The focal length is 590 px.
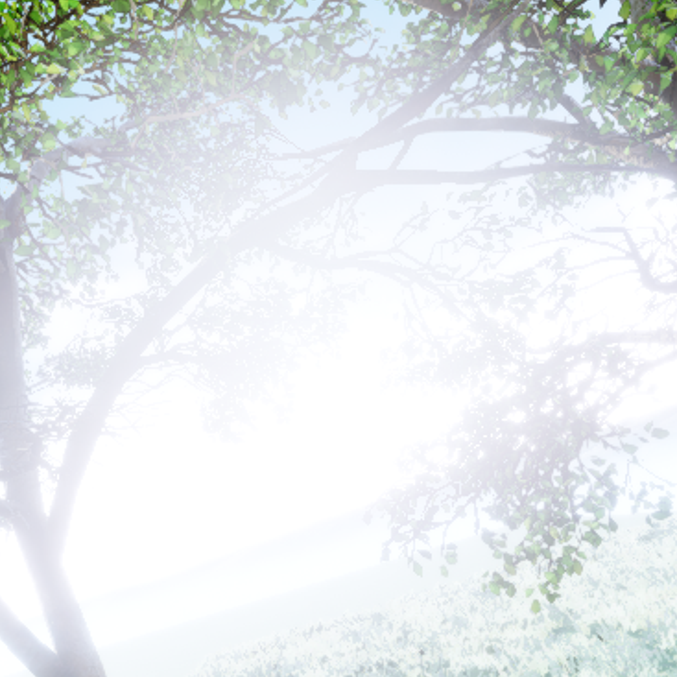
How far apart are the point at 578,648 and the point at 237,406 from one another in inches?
594

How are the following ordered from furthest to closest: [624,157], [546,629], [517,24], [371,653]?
[371,653]
[546,629]
[624,157]
[517,24]

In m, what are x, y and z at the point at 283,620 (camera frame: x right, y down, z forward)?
(-4.82, 24.05, 47.68)

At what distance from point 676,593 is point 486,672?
28.2 feet

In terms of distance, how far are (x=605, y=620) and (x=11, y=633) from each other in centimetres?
2090

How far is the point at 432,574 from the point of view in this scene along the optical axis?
165ft

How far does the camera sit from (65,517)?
6.54 meters

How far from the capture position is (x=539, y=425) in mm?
7458

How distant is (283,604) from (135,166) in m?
59.2

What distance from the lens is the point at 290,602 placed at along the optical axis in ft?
198

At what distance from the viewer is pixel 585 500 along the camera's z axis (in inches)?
256

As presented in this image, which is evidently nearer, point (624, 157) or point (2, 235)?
point (2, 235)

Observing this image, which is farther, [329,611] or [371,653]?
[329,611]

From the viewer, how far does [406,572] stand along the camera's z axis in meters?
57.1

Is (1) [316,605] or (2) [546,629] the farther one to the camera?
(1) [316,605]

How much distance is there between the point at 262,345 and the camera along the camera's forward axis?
8.53 meters

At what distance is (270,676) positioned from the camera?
26.7 meters

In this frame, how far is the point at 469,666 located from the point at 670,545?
17.3 meters

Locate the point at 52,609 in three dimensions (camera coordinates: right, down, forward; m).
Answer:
(-3.45, 3.27, 6.55)

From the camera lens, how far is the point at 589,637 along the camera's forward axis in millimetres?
20963

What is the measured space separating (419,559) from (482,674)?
49.9m

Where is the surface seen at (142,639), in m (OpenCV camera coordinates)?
(-23.70, 36.41, 66.25)

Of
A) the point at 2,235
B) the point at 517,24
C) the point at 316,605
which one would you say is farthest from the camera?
the point at 316,605
